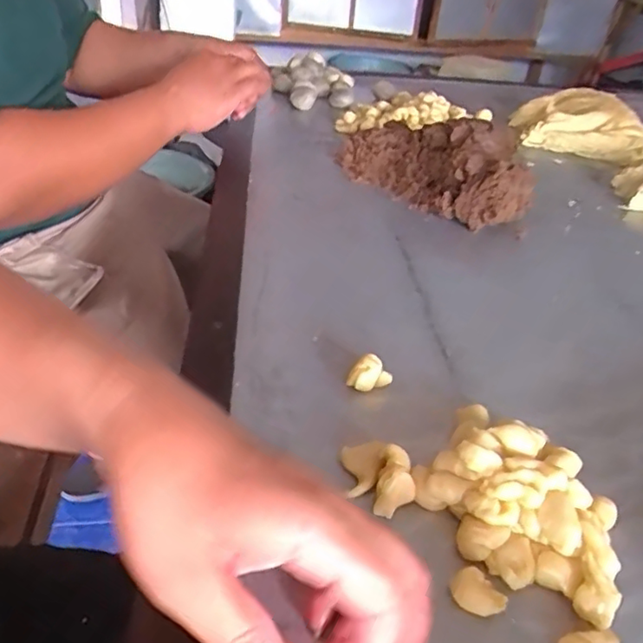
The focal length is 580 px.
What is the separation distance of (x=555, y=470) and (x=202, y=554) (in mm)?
193

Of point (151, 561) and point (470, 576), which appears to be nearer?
point (151, 561)

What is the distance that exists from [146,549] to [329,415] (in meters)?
0.193

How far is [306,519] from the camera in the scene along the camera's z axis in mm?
210

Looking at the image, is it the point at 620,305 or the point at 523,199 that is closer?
the point at 620,305

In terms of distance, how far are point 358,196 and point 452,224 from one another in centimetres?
12.6

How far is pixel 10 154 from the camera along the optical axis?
1.656 feet

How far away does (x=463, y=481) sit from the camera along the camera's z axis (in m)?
0.315

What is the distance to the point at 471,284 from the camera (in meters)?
0.547

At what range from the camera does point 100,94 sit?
869 millimetres

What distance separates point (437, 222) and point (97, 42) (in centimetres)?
60.4

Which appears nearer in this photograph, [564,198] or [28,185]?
[28,185]

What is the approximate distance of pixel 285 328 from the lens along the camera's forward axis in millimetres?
442

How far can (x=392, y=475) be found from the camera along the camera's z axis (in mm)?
313

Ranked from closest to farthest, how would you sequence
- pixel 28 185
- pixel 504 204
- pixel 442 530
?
pixel 442 530, pixel 28 185, pixel 504 204

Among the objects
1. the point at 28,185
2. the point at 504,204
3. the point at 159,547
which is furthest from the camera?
the point at 504,204

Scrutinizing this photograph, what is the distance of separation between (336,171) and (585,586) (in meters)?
0.580

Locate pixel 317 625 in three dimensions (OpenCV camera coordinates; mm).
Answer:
(-2, 133, 254)

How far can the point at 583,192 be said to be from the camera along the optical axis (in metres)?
0.709

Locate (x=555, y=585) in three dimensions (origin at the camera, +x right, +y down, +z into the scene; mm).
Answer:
(113, 128, 281)

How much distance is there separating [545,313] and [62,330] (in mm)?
418

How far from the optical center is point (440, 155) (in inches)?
27.00

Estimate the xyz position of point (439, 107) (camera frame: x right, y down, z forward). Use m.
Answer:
(0.186, -0.336, 0.914)
